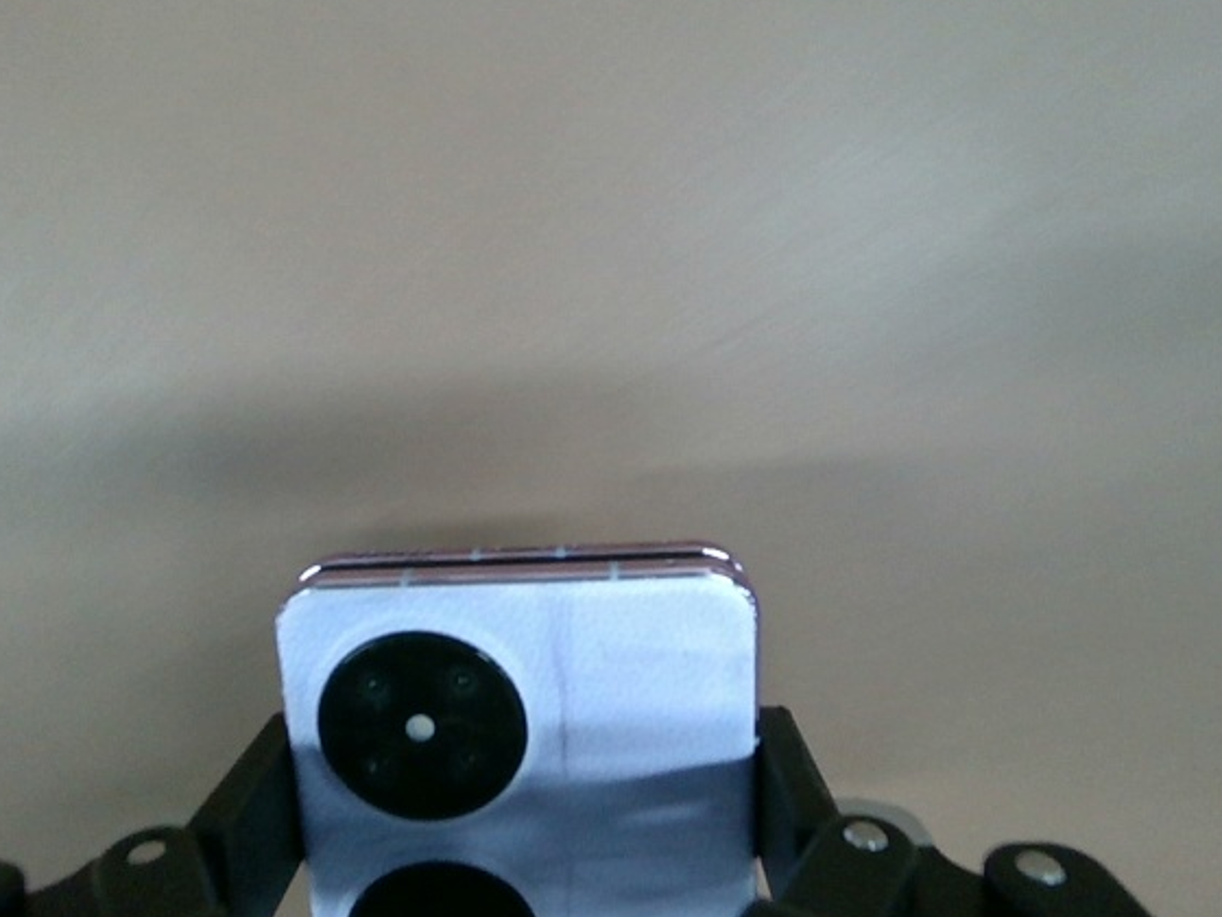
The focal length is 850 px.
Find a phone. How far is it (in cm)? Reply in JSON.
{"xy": [522, 725], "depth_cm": 12.7}
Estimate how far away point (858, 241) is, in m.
0.22
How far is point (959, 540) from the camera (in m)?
0.23
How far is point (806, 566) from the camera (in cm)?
23.0
